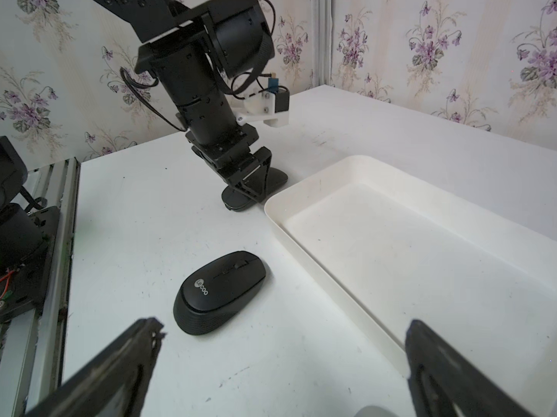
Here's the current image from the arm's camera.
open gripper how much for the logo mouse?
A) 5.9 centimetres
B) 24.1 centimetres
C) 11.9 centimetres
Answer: A
